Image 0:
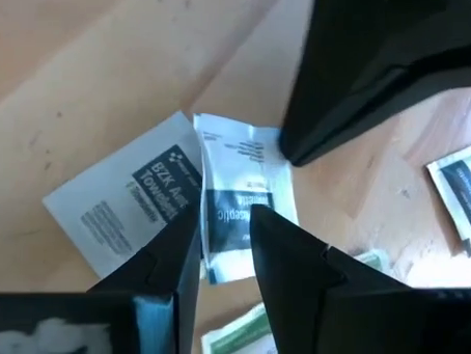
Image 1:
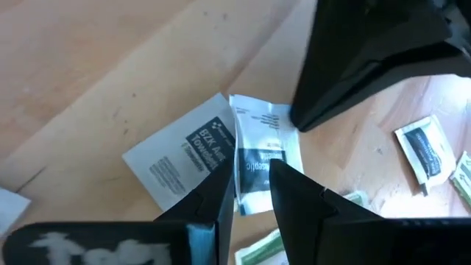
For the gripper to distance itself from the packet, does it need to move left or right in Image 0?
Left.
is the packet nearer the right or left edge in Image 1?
Right.
